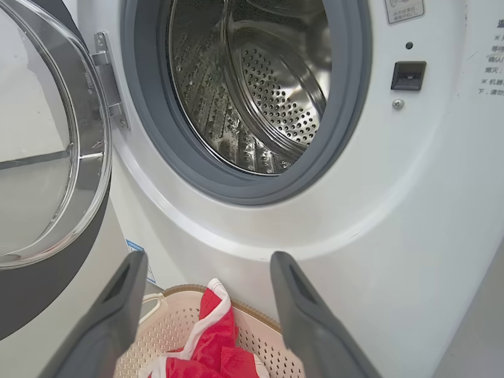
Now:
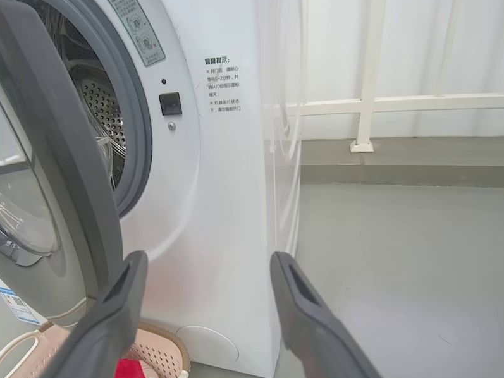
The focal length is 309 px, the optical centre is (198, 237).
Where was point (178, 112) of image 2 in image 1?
[414, 87]
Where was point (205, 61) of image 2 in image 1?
[499, 23]
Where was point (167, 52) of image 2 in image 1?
[431, 8]
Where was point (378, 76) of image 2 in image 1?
out of view
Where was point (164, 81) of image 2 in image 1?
[409, 46]
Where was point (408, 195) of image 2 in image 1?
out of view
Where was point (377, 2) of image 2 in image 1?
out of view
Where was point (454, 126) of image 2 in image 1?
out of view
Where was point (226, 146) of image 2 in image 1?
[481, 143]
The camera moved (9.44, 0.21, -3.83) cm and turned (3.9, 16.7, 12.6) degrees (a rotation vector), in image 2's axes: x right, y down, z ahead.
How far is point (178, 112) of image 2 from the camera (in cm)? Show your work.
Same point in image 1: (414, 87)
Lens distortion: too large to triangulate
Estimated depth ≈ 33.7 cm
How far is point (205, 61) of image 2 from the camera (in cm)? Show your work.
Same point in image 1: (499, 23)
Lens distortion: too large to triangulate
Estimated depth ≈ 28.2 cm
